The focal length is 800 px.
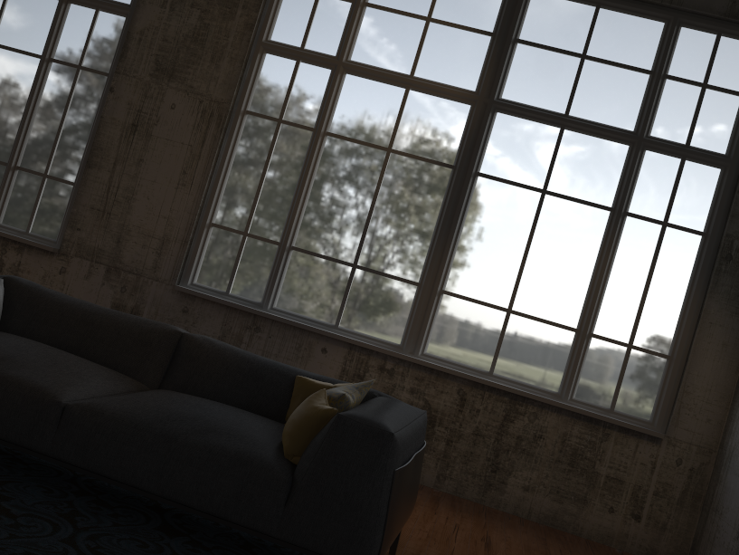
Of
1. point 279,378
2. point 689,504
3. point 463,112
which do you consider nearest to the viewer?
point 279,378

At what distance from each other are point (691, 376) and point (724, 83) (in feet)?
7.87

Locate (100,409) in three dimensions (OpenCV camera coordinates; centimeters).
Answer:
(-117, 57, 351)

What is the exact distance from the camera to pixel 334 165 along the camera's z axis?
6.95 metres

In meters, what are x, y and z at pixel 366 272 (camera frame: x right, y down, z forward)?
(-0.02, -0.05, 6.83)

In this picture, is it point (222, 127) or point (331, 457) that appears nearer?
point (331, 457)

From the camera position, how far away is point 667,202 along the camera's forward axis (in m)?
6.49

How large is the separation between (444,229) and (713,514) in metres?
3.02

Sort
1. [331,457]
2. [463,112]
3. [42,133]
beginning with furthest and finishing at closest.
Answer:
[42,133] → [463,112] → [331,457]

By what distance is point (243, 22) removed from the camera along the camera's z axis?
7112 millimetres

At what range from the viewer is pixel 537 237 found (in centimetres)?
663

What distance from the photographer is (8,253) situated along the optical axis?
728cm

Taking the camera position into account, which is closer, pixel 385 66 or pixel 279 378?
pixel 279 378

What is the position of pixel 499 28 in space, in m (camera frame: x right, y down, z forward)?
(1.10, -2.11, 6.79)

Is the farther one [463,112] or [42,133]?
[42,133]

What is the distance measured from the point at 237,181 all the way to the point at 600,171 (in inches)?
122

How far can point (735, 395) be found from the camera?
6.16 meters

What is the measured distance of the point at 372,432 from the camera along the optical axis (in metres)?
3.24

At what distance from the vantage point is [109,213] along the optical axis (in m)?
7.16

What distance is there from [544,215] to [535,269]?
45 cm

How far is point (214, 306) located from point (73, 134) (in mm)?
2092

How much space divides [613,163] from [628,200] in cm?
33

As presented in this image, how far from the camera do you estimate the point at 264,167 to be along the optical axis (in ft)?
23.1
